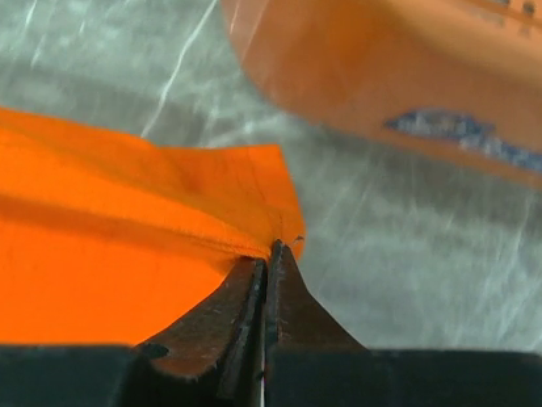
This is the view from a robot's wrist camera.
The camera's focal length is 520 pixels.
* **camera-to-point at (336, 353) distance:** 3.4 centimetres
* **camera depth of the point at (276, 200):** 26.9 centimetres
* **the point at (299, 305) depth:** 9.9 centimetres
